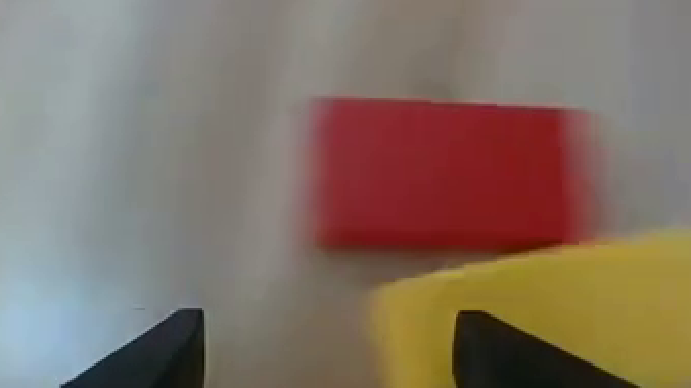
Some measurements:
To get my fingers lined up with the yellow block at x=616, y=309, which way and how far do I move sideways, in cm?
Roughly 5.2 cm right.
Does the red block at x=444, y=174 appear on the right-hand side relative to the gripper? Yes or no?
yes
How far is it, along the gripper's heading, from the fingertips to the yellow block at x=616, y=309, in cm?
1.2 cm along the approach axis.
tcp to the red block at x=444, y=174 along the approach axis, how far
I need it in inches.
About 1.5 in.
